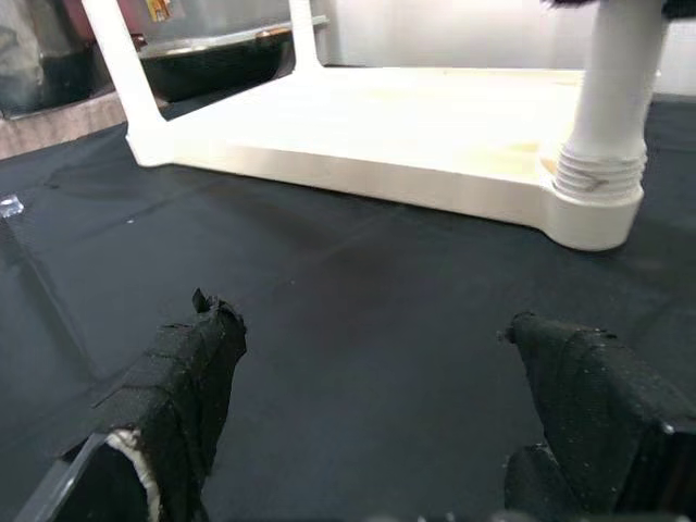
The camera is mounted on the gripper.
[request] Along the viewing direction, how far away is the socket seen at (596, 185)?
[reply] 24.8 centimeters
[request] What is the depth value of the point at (129, 344)?
[reply] 24.1 centimeters
[request] Which object, the point at (271, 286) or the point at (463, 424), has more distance to the camera?
[reply] The point at (271, 286)
[request] Is the distance from the camera to the point at (64, 112) smaller than the distance from the camera to the point at (181, 377)? Return a boolean.
[reply] False
[request] Need to know if the point at (387, 273) is further from the camera than the point at (422, 362). Return a boolean.
[reply] True
